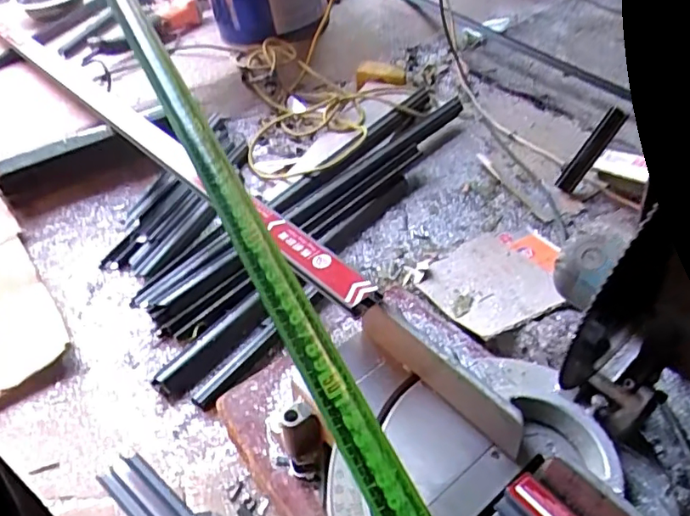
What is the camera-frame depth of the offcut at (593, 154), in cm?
96.8
